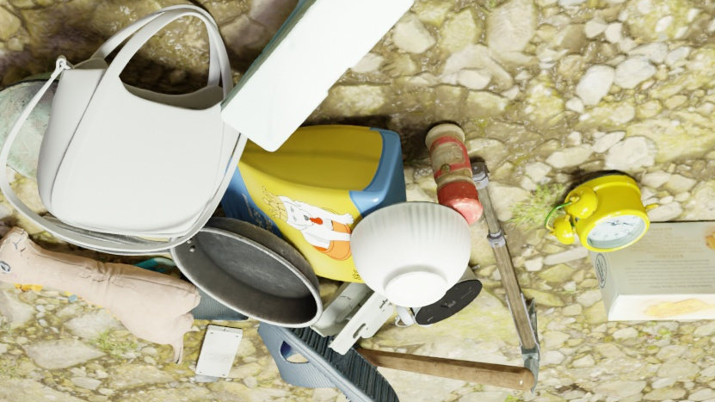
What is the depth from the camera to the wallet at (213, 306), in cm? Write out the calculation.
Edges: (199, 290), (248, 318)
Actual size parallel to the image plane ~ 7.5 cm
Apparent size = sqrt((248 - 199)**2 + (318 - 290)**2) = 56 px
Focal length ~ 790 px
Depth = focal length * actual size / apparent size = 790 * 7.5 / 56 = 105.8 cm
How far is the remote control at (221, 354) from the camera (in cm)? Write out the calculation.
Edges: (226, 326), (211, 376)
Actual size parallel to the image plane ~ 7.7 cm
Apparent size = sqrt((226 - 211)**2 + (376 - 326)**2) = 52 px
Depth = focal length * actual size / apparent size = 790 * 7.7 / 52 = 117.0 cm
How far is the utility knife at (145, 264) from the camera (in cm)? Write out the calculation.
Edges: (69, 298), (176, 271)
Actual size parallel to the image plane ~ 14.5 cm
Apparent size = sqrt((176 - 69)**2 + (298 - 271)**2) = 110 px
Depth = focal length * actual size / apparent size = 790 * 14.5 / 110 = 104.1 cm
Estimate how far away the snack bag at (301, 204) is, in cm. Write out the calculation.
Edges: (221, 201), (405, 201)
Actual size parallel to the image plane ~ 19.7 cm
Apparent size = 405 - 221 = 184 px
Depth = focal length * actual size / apparent size = 790 * 19.7 / 184 = 84.6 cm
